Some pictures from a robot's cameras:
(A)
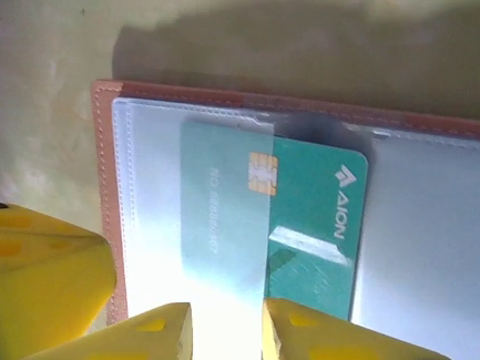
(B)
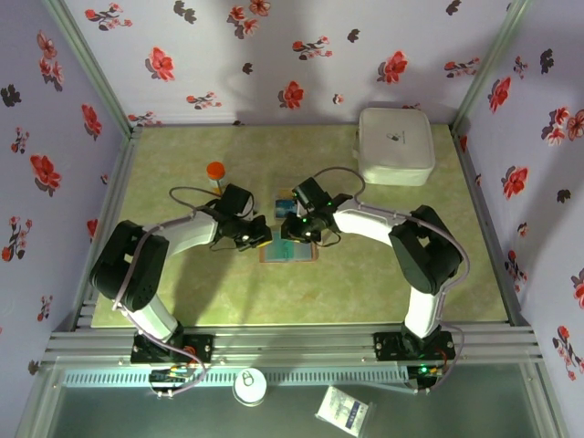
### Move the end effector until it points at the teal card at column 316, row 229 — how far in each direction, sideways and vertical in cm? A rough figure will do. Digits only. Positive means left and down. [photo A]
(-2, -1)

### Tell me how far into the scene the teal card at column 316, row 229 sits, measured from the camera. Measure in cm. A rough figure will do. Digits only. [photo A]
11

